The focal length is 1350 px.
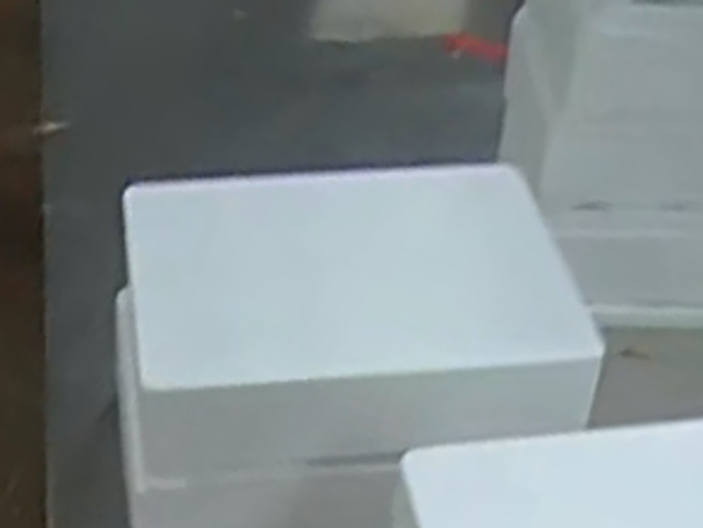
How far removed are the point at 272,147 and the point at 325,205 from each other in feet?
1.254

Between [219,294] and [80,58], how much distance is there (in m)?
0.607

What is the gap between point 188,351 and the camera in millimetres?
753

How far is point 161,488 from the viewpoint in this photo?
0.786 metres

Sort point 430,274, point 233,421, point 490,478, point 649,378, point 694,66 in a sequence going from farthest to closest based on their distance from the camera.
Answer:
point 649,378
point 694,66
point 430,274
point 233,421
point 490,478

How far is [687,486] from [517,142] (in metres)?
0.551

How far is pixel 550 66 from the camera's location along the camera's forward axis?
3.446ft

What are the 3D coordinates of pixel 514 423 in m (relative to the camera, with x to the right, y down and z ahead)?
(0.095, 0.093, 0.791)

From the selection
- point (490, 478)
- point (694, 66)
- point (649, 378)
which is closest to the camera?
point (490, 478)

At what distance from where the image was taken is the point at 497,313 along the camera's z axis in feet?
2.673

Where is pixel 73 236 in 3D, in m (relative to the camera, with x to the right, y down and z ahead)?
(-0.237, -0.024, 1.145)

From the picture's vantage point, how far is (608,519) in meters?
0.675

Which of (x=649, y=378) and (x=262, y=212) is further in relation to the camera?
(x=649, y=378)

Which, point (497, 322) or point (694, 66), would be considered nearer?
point (497, 322)

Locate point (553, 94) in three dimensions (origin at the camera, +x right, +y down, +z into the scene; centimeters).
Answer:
(15.4, -12.9, 103.8)

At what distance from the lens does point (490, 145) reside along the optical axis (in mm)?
1286

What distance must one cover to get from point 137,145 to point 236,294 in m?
0.503

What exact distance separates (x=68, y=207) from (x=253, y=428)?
498mm

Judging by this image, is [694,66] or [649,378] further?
[649,378]

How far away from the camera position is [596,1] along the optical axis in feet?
3.173

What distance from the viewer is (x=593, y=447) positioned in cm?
68.9

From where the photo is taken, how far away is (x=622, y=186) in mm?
1037

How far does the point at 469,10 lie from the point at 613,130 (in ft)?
2.455
